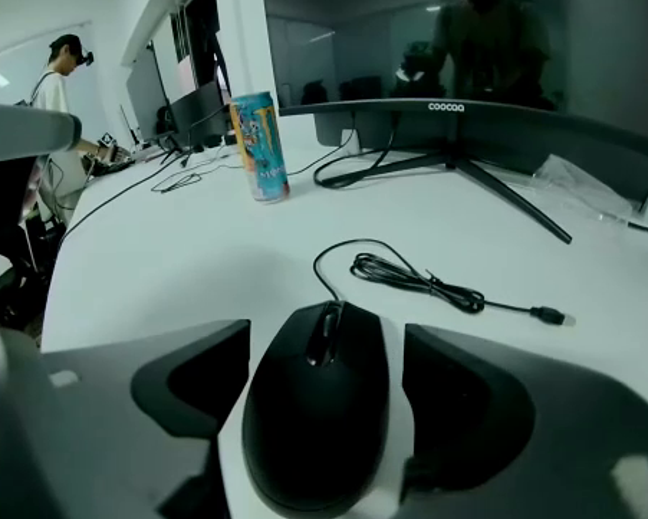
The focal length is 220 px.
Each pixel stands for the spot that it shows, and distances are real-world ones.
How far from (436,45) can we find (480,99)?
0.272ft

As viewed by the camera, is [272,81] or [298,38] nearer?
[298,38]

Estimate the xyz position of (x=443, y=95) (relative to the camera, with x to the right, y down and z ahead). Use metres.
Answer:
(0.144, -0.189, 0.192)

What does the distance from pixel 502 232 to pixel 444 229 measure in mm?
63

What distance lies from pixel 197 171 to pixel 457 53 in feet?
1.985

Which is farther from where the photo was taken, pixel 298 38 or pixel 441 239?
pixel 298 38

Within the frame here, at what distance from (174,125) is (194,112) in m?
0.132

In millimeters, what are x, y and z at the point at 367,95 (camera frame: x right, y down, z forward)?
(61, -226, 246)

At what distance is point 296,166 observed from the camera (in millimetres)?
413

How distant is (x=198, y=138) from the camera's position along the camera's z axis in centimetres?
75.4

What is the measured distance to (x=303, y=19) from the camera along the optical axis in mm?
210

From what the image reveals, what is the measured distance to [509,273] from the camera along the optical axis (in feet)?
0.493

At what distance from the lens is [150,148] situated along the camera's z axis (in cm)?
111.3

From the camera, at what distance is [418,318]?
142 millimetres

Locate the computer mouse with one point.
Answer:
(315, 443)

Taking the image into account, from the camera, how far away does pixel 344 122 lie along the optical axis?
388 millimetres

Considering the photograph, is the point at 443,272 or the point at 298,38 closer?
the point at 443,272

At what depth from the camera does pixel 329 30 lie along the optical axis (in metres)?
0.207
